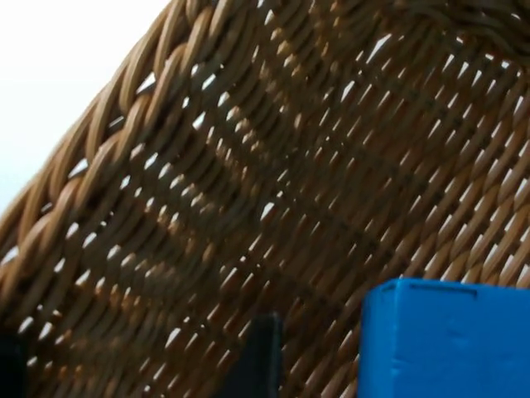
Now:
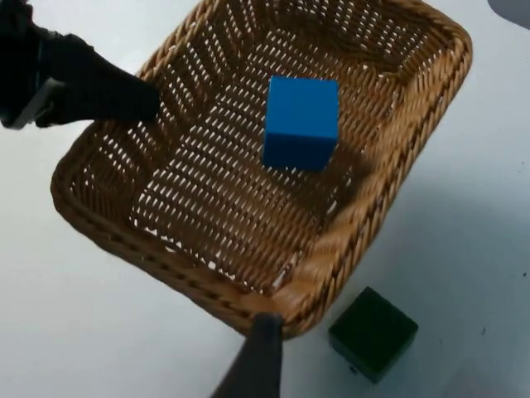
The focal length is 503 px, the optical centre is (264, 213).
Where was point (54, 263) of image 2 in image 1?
out of view
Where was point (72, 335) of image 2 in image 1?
out of view
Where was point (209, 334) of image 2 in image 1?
out of view
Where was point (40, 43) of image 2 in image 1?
out of view
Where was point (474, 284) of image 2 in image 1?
out of view
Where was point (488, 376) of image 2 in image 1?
out of view
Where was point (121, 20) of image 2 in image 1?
out of view
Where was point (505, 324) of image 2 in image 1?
out of view
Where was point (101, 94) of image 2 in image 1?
out of view
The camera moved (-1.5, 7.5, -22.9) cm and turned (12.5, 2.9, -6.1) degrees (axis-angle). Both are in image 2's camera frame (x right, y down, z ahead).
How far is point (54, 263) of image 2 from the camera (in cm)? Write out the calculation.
In image 1: out of view, so can't triangulate
Depth by eye ≈ 50.5 cm
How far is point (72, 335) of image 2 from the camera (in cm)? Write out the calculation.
In image 1: out of view, so can't triangulate
Depth by eye ≈ 46.8 cm
